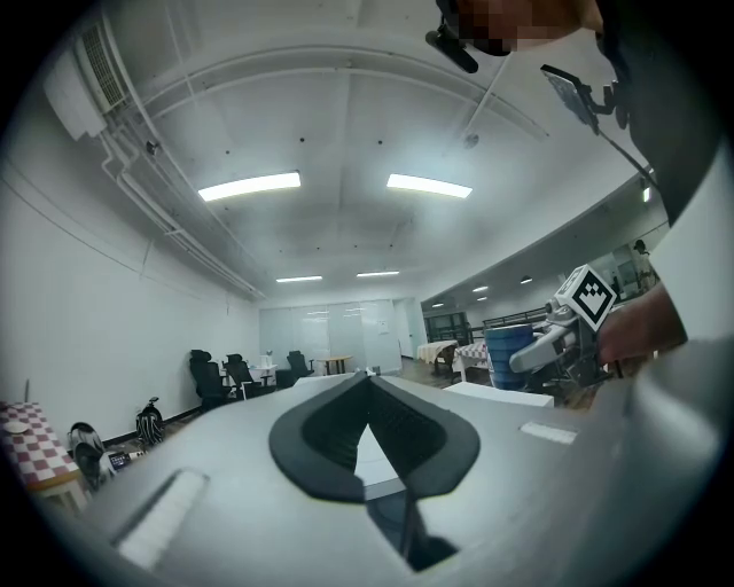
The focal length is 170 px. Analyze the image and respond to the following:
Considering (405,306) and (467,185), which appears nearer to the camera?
(467,185)

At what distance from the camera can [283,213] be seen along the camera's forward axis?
326.4 cm

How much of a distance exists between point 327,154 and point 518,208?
330.7 centimetres

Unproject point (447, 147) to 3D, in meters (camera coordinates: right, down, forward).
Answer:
(1.291, -2.308, 2.149)

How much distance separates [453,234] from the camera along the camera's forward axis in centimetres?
414.9

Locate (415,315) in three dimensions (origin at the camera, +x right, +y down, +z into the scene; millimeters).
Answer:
(1706, 864, 5918)

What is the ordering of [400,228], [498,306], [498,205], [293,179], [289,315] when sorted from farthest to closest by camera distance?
1. [498,306]
2. [289,315]
3. [400,228]
4. [498,205]
5. [293,179]

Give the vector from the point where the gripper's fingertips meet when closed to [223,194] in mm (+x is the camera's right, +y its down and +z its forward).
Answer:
(-1665, -1173, 1388)

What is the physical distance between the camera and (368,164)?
246.1cm

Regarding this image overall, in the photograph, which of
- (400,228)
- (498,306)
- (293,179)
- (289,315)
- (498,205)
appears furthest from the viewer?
(498,306)

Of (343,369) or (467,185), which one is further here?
(343,369)

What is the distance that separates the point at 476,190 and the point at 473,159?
83.9 cm

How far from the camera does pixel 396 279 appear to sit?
638.9 centimetres

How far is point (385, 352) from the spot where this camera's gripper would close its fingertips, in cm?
578.8

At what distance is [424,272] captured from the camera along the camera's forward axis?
591.1cm

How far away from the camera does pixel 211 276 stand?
3182 mm

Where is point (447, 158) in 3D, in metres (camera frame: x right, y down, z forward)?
(1.373, -2.259, 2.367)

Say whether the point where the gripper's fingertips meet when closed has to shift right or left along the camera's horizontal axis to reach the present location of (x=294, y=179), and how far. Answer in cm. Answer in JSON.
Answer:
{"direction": "left", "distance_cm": 79.4}

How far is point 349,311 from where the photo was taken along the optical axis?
5.762 m

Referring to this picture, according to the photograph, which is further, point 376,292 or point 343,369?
point 376,292

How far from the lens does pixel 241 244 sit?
9.457 feet

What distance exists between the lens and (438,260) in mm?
5007

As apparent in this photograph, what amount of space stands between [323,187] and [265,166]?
1054 mm

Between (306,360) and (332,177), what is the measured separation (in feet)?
16.297

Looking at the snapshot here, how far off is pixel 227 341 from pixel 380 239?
4850 millimetres

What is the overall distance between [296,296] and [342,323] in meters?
1.811

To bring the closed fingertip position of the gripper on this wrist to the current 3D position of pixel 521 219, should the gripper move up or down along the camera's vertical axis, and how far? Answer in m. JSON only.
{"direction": "up", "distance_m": 1.310}
